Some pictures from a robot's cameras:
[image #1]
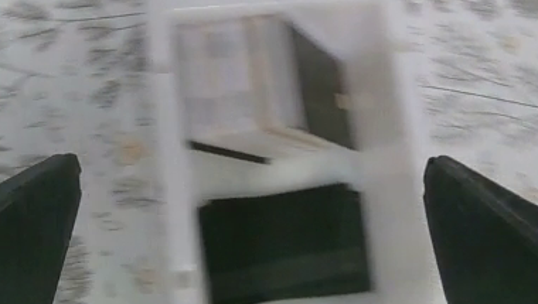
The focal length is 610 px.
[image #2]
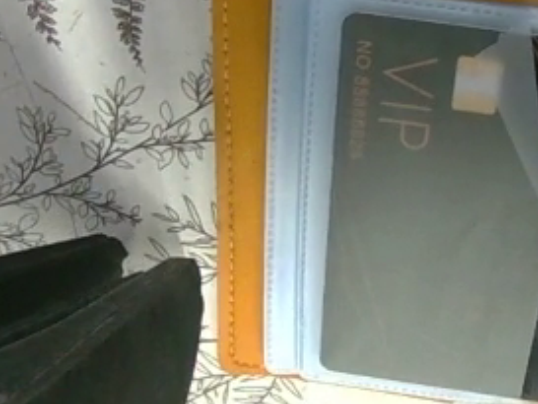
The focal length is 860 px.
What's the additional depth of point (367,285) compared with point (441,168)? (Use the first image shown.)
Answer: 7.4 in
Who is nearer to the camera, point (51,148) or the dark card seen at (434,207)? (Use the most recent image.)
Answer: the dark card seen at (434,207)
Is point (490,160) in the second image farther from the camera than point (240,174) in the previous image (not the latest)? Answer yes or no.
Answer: no
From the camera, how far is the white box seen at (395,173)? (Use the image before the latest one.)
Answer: 11.8 in
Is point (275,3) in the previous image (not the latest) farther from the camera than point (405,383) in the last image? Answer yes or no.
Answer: yes
